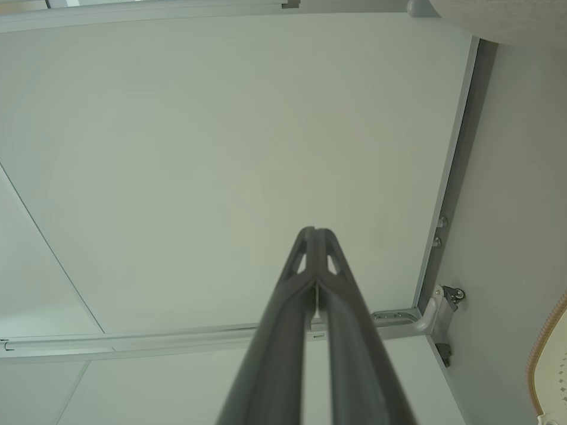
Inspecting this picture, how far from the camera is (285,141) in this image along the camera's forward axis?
2.420ft

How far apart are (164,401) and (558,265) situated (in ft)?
3.339

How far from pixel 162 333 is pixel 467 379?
1.044 m

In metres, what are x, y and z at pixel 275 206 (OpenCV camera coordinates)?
(-0.022, -0.015, 0.831)

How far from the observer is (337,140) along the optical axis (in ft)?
2.407

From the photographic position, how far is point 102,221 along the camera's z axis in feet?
2.788

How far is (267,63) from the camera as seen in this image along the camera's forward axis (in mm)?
649

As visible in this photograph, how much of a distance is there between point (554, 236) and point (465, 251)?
0.310m

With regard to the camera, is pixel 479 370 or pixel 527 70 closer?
pixel 527 70

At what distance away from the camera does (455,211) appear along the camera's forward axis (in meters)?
0.850

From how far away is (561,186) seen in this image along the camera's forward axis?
0.491m

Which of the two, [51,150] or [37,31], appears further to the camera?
[51,150]

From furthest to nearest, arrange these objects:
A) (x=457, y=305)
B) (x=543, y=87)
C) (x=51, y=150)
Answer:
1. (x=457, y=305)
2. (x=51, y=150)
3. (x=543, y=87)

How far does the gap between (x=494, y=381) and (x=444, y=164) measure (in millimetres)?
598

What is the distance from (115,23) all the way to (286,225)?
61.2 centimetres

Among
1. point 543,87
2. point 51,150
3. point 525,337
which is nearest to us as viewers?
point 543,87

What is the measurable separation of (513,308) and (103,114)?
1.064 metres

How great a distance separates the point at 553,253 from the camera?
517mm

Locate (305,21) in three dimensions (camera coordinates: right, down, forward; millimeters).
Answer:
(46, -404, 607)

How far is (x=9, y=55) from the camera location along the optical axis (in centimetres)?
63.9

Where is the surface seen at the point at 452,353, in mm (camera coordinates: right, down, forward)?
(566, 473, 923)

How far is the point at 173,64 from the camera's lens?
651mm

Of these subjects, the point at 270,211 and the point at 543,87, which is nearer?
the point at 543,87
